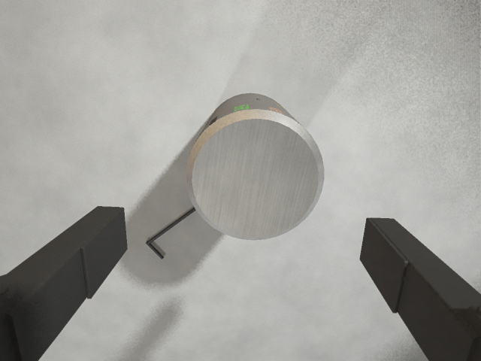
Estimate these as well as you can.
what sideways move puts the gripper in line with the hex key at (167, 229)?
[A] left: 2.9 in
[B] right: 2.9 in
[A]

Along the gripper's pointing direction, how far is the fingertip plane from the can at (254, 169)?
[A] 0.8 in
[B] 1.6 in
[B]

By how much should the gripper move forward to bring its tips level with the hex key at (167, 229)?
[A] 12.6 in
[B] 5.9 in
[B]

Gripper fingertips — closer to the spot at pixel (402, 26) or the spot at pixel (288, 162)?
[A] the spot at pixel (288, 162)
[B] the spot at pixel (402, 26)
[A]

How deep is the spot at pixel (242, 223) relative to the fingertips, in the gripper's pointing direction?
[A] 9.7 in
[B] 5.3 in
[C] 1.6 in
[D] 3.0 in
[C]

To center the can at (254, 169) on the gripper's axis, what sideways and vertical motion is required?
Right: 0.2 in and up: 0.6 in.

